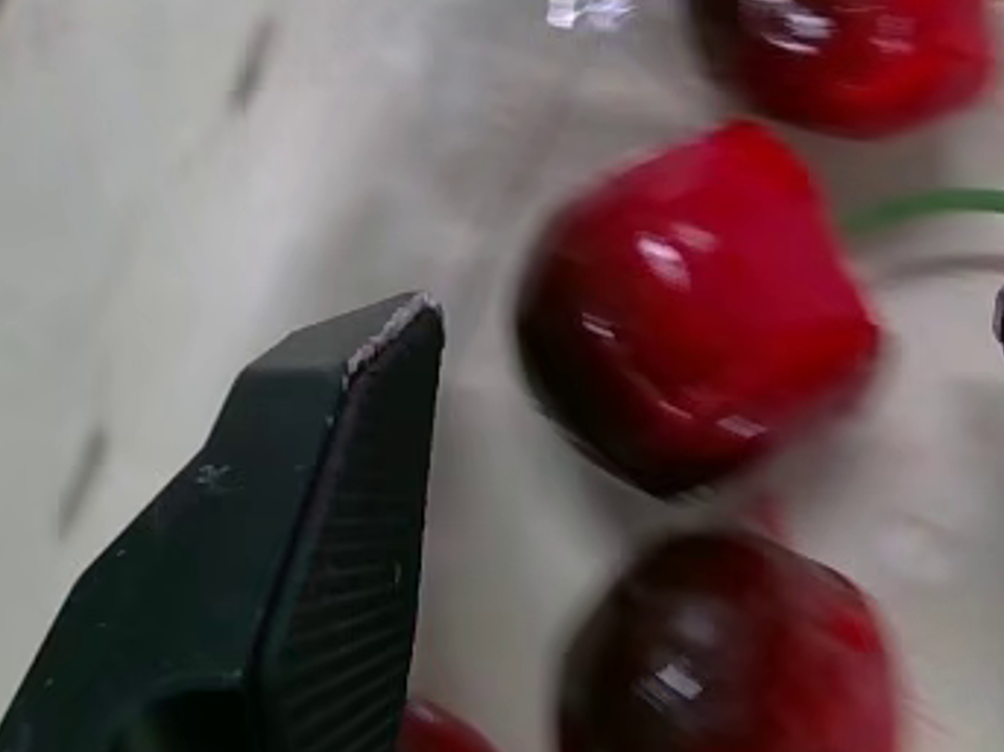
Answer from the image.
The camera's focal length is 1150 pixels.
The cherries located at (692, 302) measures 3 cm across.
